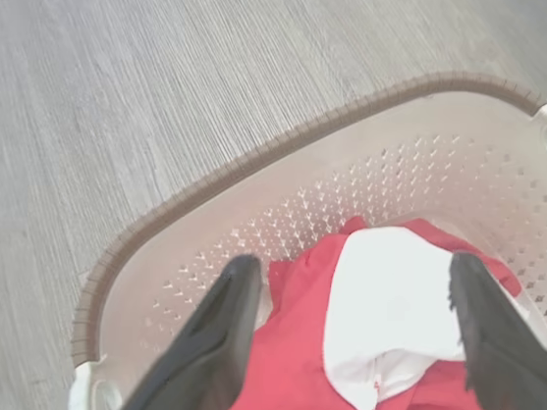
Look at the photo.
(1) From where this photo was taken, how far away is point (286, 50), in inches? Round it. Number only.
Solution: 20
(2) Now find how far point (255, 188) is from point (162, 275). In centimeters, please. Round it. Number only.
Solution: 7
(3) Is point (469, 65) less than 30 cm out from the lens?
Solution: No
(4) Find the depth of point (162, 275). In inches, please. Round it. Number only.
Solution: 11
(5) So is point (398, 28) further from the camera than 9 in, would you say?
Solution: Yes
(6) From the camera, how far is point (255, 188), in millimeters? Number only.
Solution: 282
